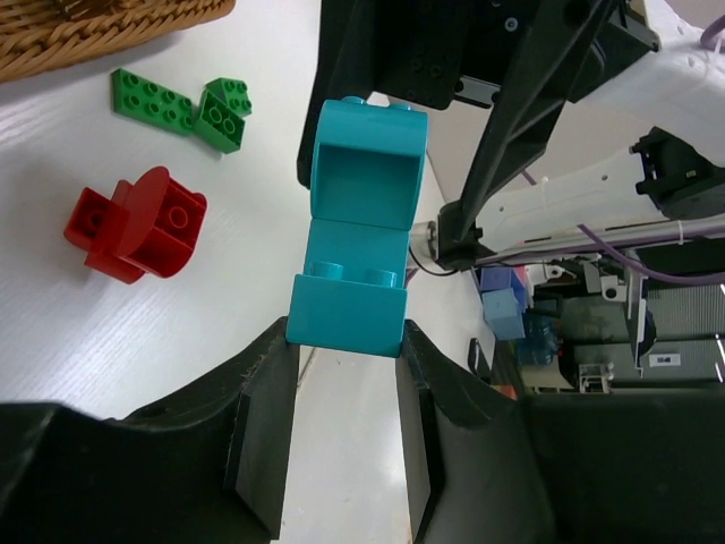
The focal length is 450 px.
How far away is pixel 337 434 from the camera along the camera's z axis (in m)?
0.51

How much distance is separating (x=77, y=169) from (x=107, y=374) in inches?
5.45

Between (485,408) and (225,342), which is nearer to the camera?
(485,408)

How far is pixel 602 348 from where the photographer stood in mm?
5420

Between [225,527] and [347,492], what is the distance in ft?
1.59

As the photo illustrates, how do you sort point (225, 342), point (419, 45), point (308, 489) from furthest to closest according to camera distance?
point (308, 489), point (225, 342), point (419, 45)

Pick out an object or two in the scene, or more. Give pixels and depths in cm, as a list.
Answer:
- blue brick (357, 217): 13.9 cm

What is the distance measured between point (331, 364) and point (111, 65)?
35.6 cm

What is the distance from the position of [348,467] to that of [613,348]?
227.11 inches

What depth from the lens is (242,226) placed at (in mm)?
424

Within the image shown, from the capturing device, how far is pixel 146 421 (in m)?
0.07

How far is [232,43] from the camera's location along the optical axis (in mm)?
441

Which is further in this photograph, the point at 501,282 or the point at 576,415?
the point at 501,282

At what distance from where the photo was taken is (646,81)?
0.30 meters

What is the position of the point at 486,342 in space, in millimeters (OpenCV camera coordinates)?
(303, 178, 1121)

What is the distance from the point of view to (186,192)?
0.28 meters

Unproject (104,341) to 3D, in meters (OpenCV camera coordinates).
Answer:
(-0.176, 0.047, 0.296)

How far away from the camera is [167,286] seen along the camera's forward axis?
0.34m
